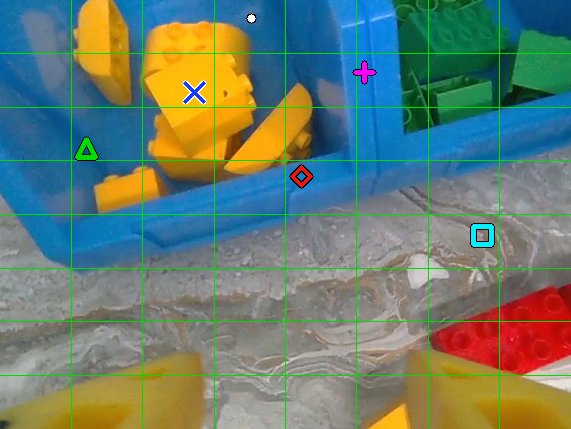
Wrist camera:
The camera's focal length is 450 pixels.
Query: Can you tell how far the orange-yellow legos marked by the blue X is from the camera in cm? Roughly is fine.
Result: The orange-yellow legos marked by the blue X sits 21 cm from the camera.
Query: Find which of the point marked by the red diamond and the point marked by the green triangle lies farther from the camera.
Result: Between the point marked by the red diamond and the point marked by the green triangle, the greater distance from the camera belongs to the point marked by the green triangle.
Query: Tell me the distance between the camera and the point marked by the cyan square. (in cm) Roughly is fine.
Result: The depth of the point marked by the cyan square is 24 cm.
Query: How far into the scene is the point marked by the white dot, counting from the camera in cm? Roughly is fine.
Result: The picture puts the point marked by the white dot at a depth of 30 cm.
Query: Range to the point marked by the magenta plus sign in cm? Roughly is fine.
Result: The distance from the camera to the point marked by the magenta plus sign is 17 cm.
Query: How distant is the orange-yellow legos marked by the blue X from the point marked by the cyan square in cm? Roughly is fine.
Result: As the crow flies, the point marked by the cyan square to the orange-yellow legos marked by the blue X is 17 cm.
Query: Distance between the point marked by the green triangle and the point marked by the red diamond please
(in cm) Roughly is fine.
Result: As the crow flies, the point marked by the green triangle to the point marked by the red diamond is 12 cm.
